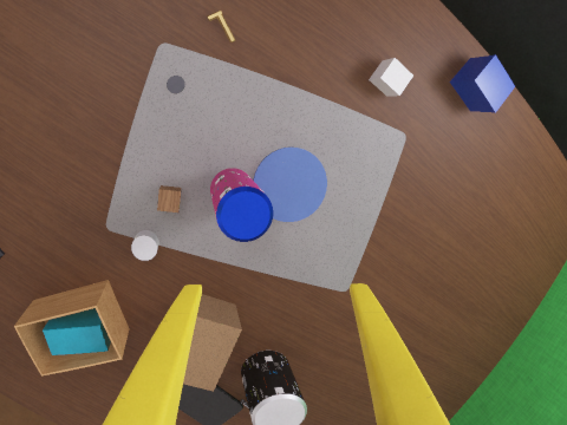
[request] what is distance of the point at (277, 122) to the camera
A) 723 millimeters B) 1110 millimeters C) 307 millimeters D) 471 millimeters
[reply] D)
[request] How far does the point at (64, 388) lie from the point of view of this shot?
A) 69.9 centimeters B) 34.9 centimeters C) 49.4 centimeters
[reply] C)
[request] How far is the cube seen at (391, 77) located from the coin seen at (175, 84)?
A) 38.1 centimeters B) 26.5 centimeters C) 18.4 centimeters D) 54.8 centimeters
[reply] B)
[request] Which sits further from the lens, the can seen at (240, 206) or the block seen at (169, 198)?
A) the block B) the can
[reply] A)
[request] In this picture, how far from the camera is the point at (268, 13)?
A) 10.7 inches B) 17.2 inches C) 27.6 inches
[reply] B)
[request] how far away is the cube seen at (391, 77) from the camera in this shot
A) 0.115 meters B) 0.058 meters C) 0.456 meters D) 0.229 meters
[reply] C)
